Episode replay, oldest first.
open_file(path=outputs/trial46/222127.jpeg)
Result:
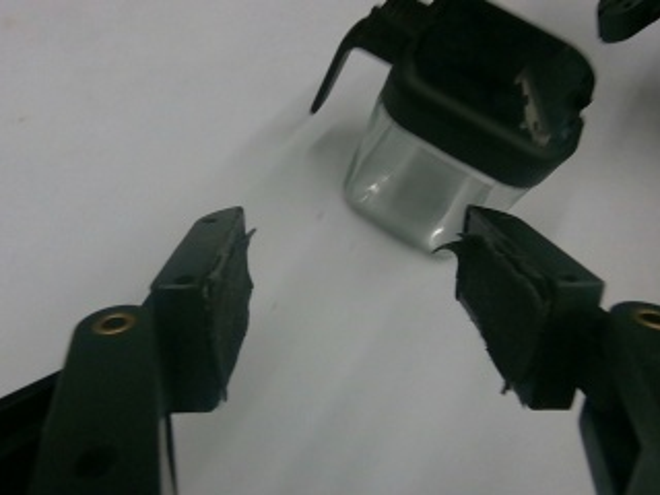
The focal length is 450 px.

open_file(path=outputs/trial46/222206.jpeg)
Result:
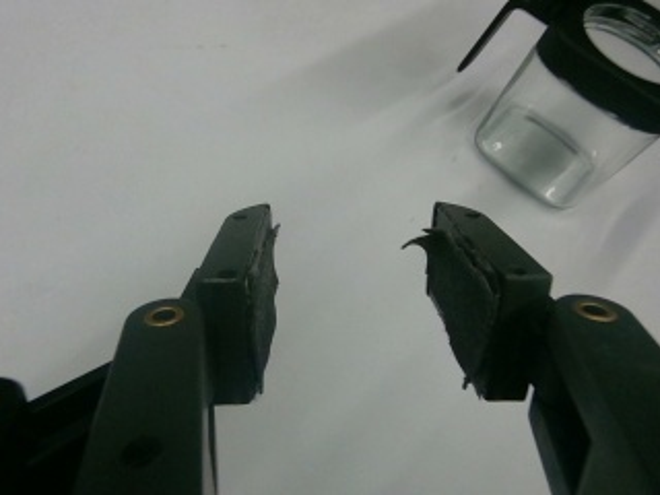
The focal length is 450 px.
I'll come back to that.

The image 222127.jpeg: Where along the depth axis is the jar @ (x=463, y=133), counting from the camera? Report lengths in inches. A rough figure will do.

6 inches

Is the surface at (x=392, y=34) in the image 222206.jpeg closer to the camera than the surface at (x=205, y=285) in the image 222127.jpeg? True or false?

False

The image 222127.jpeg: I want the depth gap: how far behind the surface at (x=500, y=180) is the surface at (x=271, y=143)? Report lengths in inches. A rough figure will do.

3 inches

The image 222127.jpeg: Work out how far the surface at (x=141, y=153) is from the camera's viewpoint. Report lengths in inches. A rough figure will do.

9 inches

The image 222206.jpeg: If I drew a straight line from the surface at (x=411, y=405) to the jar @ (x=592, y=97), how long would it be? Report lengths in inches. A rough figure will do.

6 inches

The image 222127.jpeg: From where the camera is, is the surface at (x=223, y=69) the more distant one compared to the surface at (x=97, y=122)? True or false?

True

